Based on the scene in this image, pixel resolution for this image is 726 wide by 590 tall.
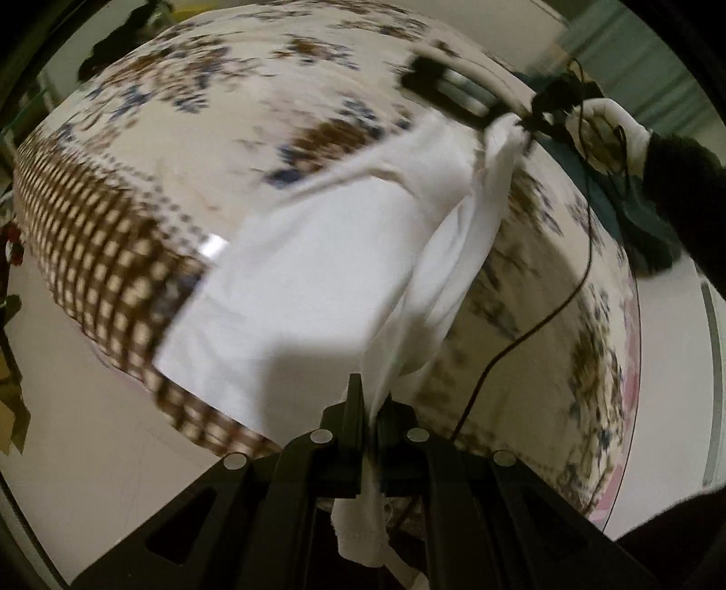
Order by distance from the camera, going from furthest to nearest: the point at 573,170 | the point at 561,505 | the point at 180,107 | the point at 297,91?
1. the point at 573,170
2. the point at 297,91
3. the point at 180,107
4. the point at 561,505

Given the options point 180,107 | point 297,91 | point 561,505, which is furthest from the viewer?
point 297,91

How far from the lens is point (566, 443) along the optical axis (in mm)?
324

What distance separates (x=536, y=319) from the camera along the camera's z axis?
1.197 feet

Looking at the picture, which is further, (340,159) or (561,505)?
(340,159)

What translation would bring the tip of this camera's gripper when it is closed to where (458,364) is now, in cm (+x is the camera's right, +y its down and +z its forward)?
(11.0, 3.2, 16.9)

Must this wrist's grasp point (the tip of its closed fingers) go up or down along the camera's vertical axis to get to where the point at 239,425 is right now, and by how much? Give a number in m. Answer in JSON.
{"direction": "down", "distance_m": 0.064}

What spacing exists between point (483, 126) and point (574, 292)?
37.4 cm

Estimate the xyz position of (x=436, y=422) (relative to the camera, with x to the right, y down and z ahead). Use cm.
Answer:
(7.9, 12.5, 27.3)

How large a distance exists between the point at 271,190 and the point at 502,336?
337 mm

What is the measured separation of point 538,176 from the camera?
1.645 feet

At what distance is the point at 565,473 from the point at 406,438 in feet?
1.535

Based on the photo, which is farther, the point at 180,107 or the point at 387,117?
the point at 387,117

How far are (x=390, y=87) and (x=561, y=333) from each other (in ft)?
1.834

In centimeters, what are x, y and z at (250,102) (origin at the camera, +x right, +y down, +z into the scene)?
(-16.8, -30.3, 30.9)

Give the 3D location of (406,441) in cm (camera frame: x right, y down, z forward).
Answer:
(1.3, 4.0, 7.5)

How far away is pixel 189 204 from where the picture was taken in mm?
245

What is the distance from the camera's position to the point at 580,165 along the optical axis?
0.522 meters

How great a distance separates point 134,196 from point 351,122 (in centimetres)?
32.0

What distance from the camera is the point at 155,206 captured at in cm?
22.8

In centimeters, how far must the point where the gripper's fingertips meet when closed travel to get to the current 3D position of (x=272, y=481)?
7.8

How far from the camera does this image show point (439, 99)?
0.432 metres

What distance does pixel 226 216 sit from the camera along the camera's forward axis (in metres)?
0.257

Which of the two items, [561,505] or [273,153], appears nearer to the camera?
[561,505]

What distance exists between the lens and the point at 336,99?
0.366 metres

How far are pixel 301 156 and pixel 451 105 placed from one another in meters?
0.356

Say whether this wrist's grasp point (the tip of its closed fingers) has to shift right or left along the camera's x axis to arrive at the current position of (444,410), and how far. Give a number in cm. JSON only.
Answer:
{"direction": "right", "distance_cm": 9.0}
